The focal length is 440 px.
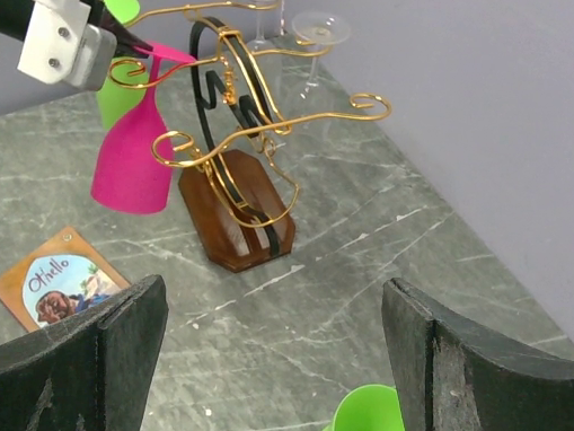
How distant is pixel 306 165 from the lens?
2.492ft

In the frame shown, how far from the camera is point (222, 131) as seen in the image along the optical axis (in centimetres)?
79.1

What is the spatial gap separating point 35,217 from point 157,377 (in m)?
0.32

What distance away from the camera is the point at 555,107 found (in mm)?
518

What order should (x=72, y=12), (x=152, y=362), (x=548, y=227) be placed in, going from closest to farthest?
(x=152, y=362) → (x=72, y=12) → (x=548, y=227)

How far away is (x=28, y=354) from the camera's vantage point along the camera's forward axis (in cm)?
7.7

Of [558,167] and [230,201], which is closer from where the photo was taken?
[558,167]

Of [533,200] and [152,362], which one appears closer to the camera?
[152,362]

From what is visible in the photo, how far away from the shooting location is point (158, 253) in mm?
644

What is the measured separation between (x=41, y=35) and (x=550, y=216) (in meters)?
0.59

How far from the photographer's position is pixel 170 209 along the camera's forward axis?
0.69 metres

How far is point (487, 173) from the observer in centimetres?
64.3

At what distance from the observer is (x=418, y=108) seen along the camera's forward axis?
0.72 meters

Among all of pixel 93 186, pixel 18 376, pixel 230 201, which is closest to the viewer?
pixel 18 376

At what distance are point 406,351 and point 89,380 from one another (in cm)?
7.9

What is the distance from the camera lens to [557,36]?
0.49 m

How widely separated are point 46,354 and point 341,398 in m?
0.52

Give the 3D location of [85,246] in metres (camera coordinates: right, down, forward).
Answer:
(-0.290, 0.045, 0.636)

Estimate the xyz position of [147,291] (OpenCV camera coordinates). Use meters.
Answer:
(-0.040, 0.022, 0.125)

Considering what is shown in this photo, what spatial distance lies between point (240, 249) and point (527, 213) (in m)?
0.40

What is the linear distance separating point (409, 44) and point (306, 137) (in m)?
0.23

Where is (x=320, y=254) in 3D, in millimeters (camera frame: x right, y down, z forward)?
(50, 58, 661)

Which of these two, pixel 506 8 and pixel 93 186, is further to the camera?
pixel 506 8
